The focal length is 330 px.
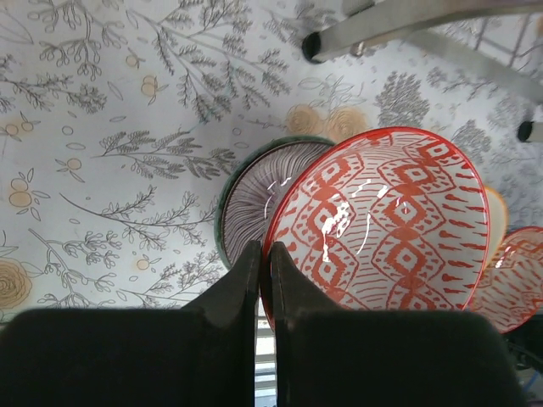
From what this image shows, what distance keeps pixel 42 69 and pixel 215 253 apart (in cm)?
17.5

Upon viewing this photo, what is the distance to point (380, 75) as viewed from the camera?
11.17 inches

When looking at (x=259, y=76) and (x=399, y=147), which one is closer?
(x=399, y=147)

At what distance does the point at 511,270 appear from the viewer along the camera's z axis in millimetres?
369

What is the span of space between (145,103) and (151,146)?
1.20 inches

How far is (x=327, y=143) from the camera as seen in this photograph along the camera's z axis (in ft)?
0.69

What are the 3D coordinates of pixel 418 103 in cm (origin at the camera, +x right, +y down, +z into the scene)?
(13.5, -9.7, 30.4)

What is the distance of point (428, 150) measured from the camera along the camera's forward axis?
15.2 cm

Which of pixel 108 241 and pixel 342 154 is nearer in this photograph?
pixel 342 154

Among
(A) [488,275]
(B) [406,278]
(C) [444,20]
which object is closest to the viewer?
(C) [444,20]

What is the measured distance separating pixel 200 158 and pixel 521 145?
1.142ft

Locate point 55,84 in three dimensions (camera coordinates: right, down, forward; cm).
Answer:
(-14.2, -8.1, 21.2)

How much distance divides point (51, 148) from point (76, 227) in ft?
0.19

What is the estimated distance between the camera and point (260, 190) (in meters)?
0.22

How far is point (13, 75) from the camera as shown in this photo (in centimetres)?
20.4

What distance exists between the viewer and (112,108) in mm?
226

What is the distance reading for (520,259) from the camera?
0.36m

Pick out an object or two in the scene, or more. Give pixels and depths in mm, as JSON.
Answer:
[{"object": "rack leg", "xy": [314, 47], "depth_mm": 254}, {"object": "grey bowl", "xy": [254, 199], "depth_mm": 218}]
